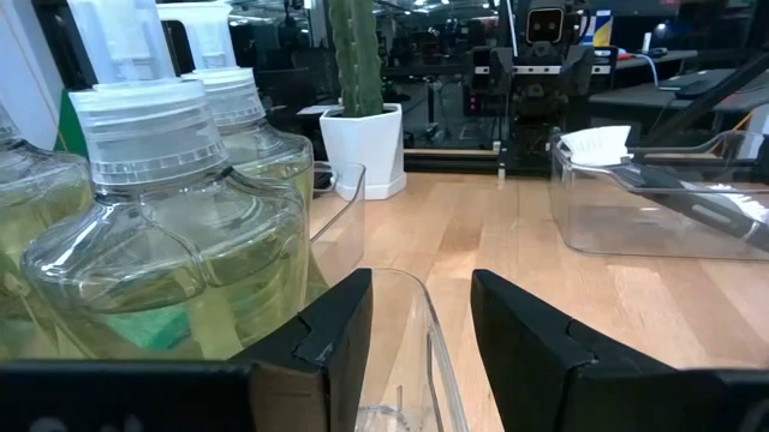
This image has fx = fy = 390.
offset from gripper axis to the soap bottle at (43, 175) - Left by 0.145 metres, then up by 0.020 metres.
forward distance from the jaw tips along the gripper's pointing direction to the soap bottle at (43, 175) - 0.051 metres.
